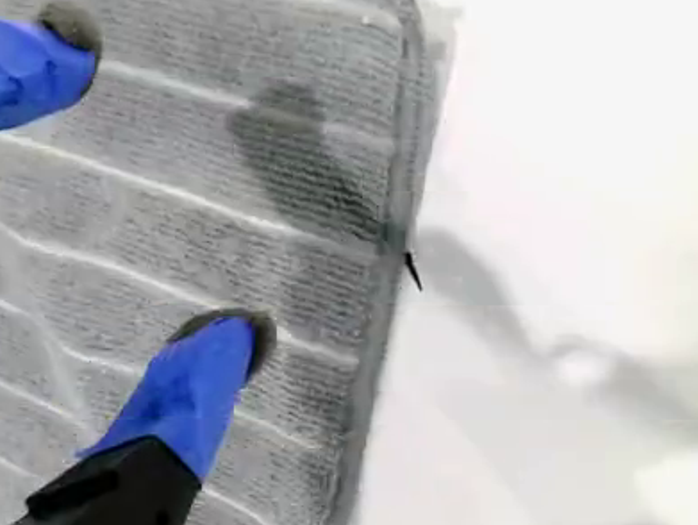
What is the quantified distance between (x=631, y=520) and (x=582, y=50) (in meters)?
0.091

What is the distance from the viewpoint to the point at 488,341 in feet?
0.546

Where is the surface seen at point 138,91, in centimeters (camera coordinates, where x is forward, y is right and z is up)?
(18.4, -4.9, 4.0)

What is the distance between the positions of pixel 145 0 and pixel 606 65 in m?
0.100

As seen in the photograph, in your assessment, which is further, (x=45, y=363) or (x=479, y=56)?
(x=45, y=363)

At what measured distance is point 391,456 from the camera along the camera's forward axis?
18.1 cm

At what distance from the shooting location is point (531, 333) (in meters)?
0.162

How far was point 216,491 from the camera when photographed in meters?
0.200

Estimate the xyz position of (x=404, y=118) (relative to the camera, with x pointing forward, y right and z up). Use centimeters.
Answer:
(16.0, 1.1, 2.9)

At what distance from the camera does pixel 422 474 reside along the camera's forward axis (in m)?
0.179

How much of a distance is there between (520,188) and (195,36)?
0.078 metres

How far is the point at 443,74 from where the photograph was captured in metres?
0.156

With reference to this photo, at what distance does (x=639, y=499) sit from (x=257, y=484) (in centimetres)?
8.5

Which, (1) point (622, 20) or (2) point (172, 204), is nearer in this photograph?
(1) point (622, 20)

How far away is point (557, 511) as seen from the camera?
16.9 centimetres

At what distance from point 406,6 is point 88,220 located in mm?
96

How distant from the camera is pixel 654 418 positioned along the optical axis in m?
0.157

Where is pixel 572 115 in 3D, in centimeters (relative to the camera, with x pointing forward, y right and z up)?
(14.9, 4.0, 2.7)

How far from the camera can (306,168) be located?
0.559 ft
